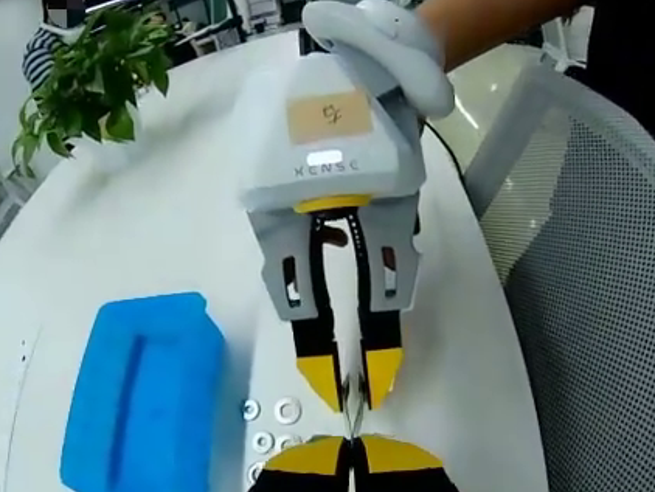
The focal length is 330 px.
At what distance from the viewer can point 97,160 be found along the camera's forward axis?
2.327 ft

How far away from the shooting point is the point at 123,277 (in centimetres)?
34.9

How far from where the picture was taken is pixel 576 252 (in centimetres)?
20.8

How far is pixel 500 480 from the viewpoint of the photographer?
0.147m

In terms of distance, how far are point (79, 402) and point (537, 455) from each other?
1.148ft

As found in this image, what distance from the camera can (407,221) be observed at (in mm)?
160

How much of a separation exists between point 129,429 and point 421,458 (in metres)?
0.260

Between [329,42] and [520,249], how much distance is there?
10.85 inches

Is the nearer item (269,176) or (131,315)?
(269,176)

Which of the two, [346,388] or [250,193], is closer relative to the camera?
[250,193]

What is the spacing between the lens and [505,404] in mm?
183

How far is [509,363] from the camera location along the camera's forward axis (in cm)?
20.2

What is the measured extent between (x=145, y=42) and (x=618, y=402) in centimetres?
80.5

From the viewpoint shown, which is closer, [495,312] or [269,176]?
[269,176]

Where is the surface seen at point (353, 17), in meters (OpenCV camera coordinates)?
(0.006, -0.073, 0.085)

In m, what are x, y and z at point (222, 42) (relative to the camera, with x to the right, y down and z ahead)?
(-0.744, -1.445, 1.898)

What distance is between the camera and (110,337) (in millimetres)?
245

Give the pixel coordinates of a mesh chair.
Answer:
(623, 318)
